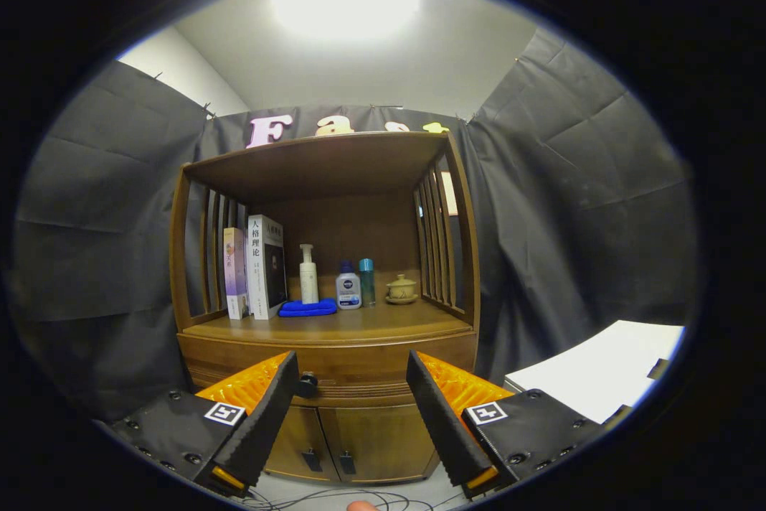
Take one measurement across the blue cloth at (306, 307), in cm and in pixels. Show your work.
Physical size ≈ 13.8 cm
Endpoints: (279, 310), (336, 305)
Size in pixels = √((336 - 279)² + (310 - 305)²) = 57 px
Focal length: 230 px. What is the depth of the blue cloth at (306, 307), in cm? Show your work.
Depth = focal length × physical size / size in pixels = 230 × 13.8 / 57 = 55.7 cm
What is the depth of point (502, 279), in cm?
106.5
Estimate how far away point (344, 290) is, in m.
0.60
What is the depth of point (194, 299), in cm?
81.4
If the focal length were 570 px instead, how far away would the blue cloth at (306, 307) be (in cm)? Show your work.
Depth = focal length × physical size / size in pixels = 570 × 13.8 / 57 = 138.0 cm
